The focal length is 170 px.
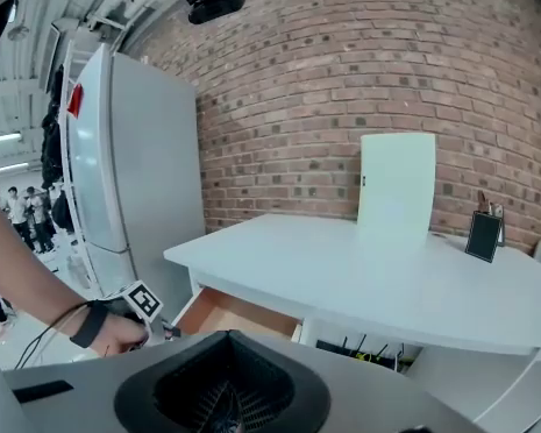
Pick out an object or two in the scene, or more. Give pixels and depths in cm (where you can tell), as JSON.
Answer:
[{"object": "white board", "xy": [396, 182], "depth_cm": 54.3}, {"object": "table", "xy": [365, 271], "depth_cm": 30.8}, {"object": "tall grey fridge", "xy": [136, 167], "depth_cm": 57.1}, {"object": "small dark stand", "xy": [479, 235]}]

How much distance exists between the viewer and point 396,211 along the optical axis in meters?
0.55

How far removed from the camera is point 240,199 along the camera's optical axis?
941 mm

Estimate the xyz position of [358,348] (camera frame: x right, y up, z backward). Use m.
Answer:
(0.462, -0.617, -0.697)

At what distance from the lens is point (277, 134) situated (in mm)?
801

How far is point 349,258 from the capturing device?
1.197ft

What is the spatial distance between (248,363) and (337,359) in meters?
0.04

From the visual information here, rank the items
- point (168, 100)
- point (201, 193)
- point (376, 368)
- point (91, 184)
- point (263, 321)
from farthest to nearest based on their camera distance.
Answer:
point (201, 193) → point (168, 100) → point (91, 184) → point (263, 321) → point (376, 368)

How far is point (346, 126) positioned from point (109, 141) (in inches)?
35.19

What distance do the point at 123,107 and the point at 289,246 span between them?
771 millimetres

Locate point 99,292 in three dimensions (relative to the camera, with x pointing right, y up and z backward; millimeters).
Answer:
(-1116, -477, -756)

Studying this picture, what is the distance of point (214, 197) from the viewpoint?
100.4 cm

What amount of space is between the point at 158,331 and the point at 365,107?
93.8 centimetres

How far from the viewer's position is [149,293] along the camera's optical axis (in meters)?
0.23

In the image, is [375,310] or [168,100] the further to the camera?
[168,100]

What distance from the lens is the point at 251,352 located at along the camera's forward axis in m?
0.07

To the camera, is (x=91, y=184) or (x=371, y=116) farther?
(x=371, y=116)

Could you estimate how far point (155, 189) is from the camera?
0.66m
